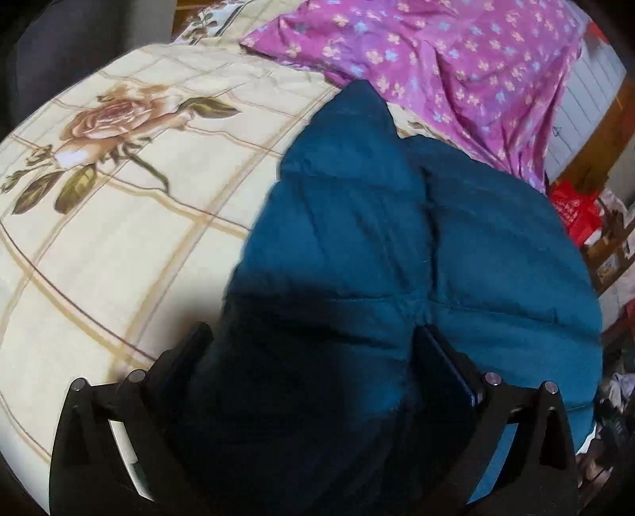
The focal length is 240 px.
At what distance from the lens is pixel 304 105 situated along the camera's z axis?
11.76 inches

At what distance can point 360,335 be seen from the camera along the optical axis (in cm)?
11.7

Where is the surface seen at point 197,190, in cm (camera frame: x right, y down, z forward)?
(-8.5, -5.2, 16.0)

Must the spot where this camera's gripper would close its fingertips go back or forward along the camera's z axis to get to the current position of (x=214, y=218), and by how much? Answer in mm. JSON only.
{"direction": "forward", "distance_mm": 22}

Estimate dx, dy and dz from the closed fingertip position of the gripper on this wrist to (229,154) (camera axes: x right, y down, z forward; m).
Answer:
(-0.074, -0.127, 0.061)

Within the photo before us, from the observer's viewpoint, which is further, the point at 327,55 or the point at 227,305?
the point at 327,55

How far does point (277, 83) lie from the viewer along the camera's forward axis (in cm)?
31.6

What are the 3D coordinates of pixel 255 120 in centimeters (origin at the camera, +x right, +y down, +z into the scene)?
(-6.5, -15.7, 23.7)

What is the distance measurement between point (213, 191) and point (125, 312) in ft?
0.34

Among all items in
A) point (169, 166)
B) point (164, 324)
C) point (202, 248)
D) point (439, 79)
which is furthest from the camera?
point (439, 79)

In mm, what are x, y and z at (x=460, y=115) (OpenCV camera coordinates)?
(521, -518, 645)

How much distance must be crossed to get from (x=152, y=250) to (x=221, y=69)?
391mm

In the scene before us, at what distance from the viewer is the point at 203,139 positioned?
7.62 inches

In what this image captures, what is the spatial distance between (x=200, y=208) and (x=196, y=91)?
0.23 m

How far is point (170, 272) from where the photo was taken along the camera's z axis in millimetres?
123

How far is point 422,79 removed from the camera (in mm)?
526

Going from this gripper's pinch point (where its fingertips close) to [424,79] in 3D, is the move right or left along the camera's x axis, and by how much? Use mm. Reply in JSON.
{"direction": "right", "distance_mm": 329}

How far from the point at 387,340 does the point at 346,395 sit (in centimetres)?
3.5

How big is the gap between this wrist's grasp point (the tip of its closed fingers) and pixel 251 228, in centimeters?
7.4

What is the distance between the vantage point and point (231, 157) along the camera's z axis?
0.19m

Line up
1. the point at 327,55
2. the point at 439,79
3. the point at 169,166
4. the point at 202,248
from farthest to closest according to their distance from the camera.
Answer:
the point at 439,79
the point at 327,55
the point at 169,166
the point at 202,248

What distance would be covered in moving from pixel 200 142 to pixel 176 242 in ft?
0.38

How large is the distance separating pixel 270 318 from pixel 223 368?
35mm

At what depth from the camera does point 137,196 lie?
0.460ft

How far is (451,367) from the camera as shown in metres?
0.07

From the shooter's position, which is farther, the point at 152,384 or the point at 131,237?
the point at 131,237
